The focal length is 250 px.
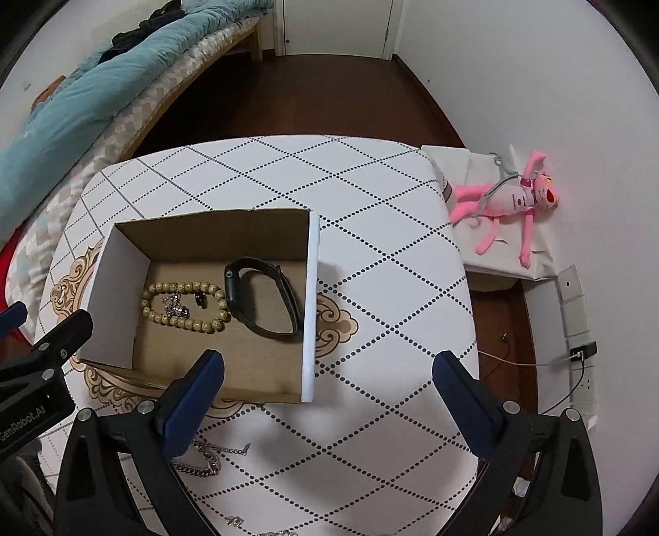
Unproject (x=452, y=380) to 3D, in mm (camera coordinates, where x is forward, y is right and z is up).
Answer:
(84, 48, -39)

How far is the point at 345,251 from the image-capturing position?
230mm

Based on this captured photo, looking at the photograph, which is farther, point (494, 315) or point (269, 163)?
point (494, 315)

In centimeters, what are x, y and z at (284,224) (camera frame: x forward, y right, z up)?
(17.3, -3.0, 3.9)

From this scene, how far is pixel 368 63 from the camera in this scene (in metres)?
1.382

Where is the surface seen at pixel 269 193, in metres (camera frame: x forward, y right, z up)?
(0.253, -0.062, 0.091)

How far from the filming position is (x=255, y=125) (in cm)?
97.1

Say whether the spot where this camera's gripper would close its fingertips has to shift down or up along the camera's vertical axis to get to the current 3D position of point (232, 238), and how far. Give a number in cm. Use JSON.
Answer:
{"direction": "up", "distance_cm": 6.9}

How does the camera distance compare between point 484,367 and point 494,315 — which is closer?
point 484,367

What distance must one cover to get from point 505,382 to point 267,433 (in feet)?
2.429

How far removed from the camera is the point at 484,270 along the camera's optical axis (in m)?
0.517

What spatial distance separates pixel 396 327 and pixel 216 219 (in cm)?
16.3

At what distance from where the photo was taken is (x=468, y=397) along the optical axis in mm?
71

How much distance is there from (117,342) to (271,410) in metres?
0.147

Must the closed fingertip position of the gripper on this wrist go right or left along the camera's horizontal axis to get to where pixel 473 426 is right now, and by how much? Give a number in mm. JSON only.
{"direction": "right", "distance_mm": 48}

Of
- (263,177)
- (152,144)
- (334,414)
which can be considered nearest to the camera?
(334,414)

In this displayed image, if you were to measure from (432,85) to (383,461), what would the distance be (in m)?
1.582

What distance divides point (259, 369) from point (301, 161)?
22.7 centimetres

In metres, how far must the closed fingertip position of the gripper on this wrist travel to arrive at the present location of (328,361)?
0.068

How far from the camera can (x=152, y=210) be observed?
9.52 inches

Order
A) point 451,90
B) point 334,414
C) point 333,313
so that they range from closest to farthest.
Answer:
point 334,414 < point 333,313 < point 451,90

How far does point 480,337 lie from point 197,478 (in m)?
0.741

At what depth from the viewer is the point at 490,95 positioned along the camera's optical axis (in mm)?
592

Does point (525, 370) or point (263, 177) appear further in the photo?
point (525, 370)

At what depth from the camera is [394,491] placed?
14.9 centimetres

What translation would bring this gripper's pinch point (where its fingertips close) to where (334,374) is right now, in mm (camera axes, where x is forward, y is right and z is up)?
(59, 4, -37)

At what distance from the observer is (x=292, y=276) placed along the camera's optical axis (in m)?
0.214
